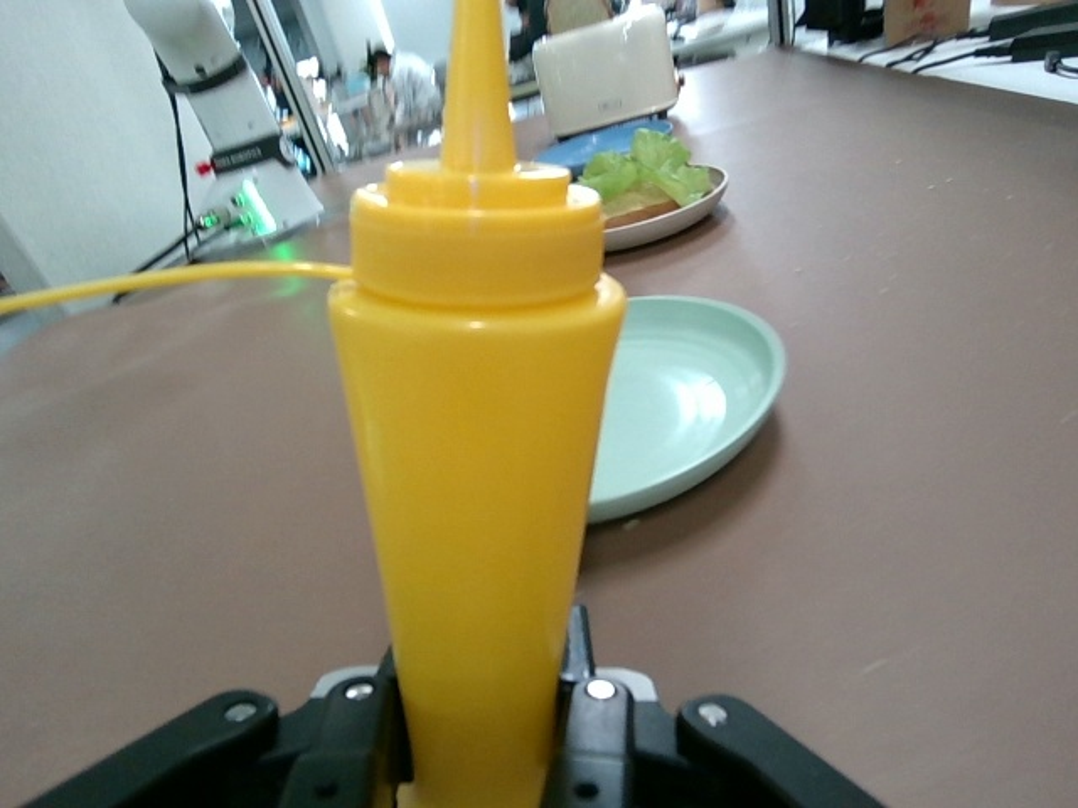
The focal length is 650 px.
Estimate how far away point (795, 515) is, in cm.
25.3
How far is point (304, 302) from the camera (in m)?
0.696
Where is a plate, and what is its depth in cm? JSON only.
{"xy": [698, 371], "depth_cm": 35.1}
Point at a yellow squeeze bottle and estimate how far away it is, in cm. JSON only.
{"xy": [477, 315], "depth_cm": 8.6}
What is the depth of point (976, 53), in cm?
88.8
